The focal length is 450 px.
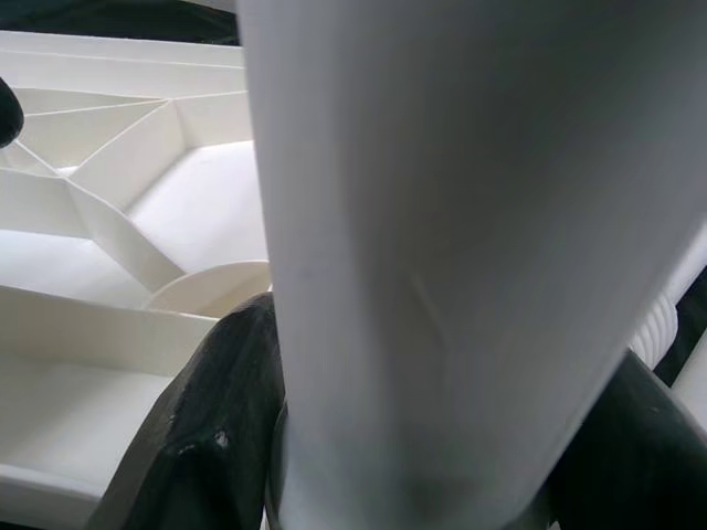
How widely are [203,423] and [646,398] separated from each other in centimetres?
5.9

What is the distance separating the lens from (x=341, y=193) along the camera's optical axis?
5.0 centimetres

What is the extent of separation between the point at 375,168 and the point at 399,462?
0.119 feet

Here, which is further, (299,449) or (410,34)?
(299,449)

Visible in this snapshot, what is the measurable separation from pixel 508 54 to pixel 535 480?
0.174ft

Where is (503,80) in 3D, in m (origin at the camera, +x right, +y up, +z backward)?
(0.014, 0.017, -0.043)

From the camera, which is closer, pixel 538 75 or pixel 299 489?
pixel 538 75

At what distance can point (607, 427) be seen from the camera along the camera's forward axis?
5.8 cm

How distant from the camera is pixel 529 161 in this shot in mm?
46

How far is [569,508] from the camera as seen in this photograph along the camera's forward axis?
0.060 m

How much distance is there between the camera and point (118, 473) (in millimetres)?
58

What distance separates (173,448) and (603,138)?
0.200 feet

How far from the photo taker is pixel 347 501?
0.198 ft

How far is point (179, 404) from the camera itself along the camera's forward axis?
0.060m

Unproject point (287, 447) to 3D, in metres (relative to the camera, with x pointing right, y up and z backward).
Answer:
(-0.010, -0.027, -0.065)

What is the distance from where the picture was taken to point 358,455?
57mm

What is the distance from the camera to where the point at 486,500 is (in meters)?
0.058

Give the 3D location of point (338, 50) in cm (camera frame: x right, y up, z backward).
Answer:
(-0.1, 2.0, -4.4)
